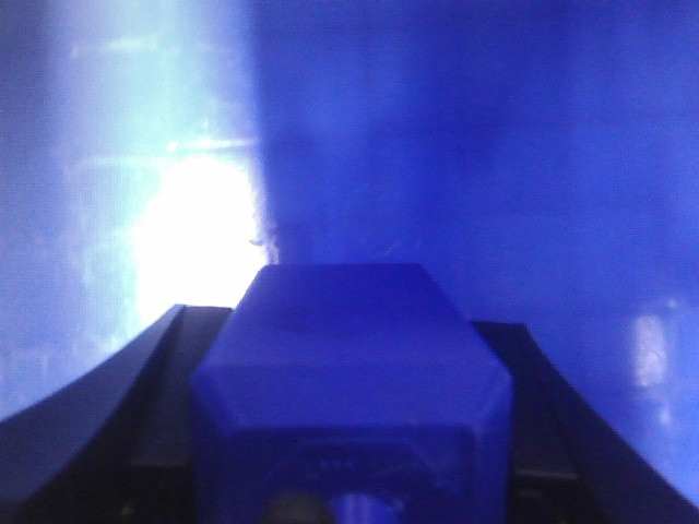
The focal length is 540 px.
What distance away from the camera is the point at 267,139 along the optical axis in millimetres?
170

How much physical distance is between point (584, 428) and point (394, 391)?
0.101ft

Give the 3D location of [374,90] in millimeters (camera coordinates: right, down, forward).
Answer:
(11, -46, 168)

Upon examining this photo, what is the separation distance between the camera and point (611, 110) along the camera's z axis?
0.546ft

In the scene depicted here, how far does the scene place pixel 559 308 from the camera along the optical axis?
0.167 metres

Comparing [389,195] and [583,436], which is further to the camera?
[389,195]

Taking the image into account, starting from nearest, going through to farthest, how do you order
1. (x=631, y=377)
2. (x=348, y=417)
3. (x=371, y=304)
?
(x=348, y=417), (x=371, y=304), (x=631, y=377)

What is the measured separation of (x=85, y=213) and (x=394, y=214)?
0.097 m

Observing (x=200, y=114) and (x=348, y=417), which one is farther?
(x=200, y=114)

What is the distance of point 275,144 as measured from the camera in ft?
0.556

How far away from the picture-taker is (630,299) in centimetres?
16.7

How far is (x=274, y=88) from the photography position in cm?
16.9

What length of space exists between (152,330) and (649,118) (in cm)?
15.5

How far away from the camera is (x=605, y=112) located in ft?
0.546

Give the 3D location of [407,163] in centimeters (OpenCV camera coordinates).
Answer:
(2.2, -2.3, 16.9)

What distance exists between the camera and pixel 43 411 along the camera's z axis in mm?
74

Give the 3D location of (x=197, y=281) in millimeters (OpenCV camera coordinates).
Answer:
(-45, 14, 170)

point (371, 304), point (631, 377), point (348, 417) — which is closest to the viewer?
point (348, 417)

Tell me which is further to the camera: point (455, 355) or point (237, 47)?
point (237, 47)

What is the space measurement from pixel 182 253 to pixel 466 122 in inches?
3.86

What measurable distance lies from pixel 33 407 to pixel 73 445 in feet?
0.046

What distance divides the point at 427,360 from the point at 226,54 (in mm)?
129

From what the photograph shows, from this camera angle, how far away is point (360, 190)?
16.9 centimetres
